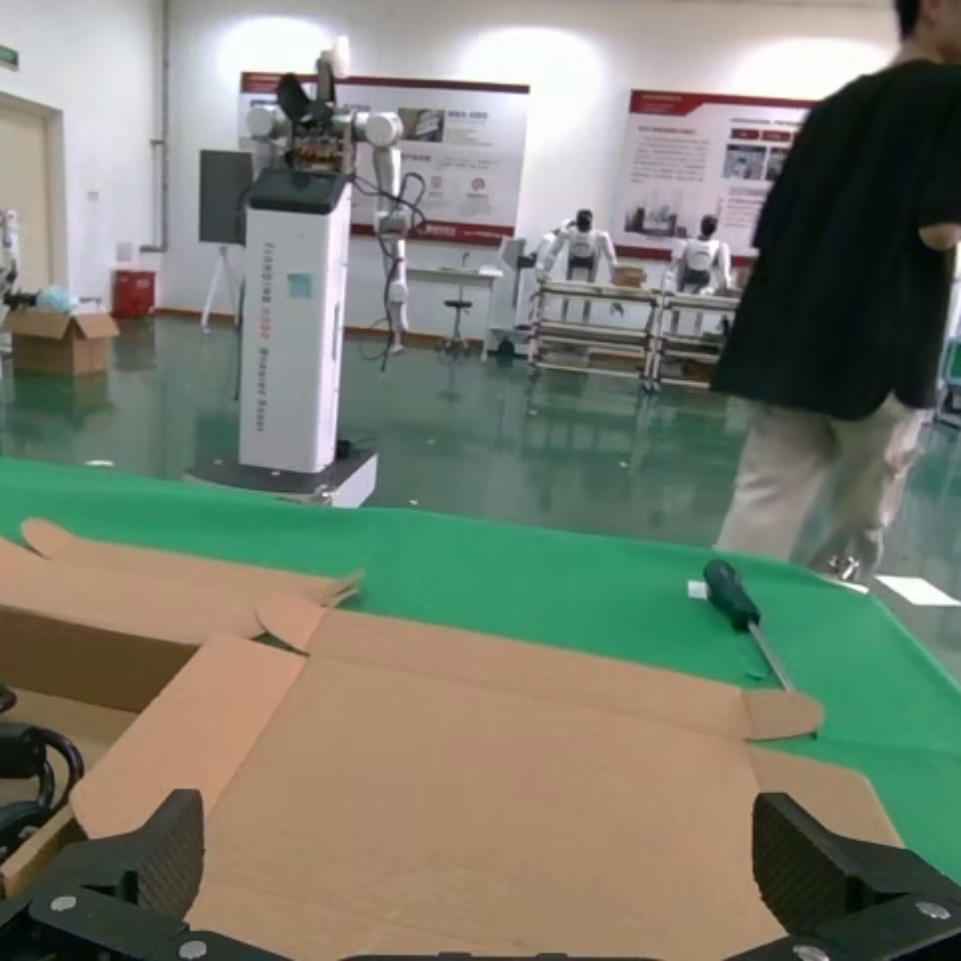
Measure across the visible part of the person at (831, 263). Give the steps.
True size ≈ 39.3 cm
Endpoints: (753, 236), (948, 304)
Apparent size = √((948 − 753)² + (304 − 236)²) = 207 px
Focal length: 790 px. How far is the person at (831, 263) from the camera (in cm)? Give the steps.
Distance = focal length × true size / apparent size = 790 × 39.3 / 207 = 150.0 cm
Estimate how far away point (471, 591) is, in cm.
67.0
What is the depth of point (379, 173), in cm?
260.3
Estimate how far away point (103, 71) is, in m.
6.29
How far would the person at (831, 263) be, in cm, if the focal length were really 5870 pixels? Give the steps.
Distance = focal length × true size / apparent size = 5870 × 39.3 / 207 = 1114.4 cm
